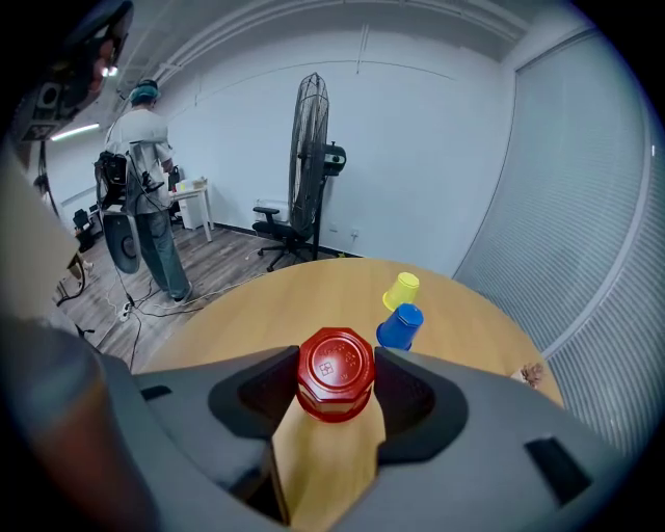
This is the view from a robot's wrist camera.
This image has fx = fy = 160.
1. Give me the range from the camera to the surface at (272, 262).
Estimated at 1.6 meters.
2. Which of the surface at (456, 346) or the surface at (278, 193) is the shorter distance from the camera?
Going with the surface at (456, 346).
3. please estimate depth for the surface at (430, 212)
1.3 meters.
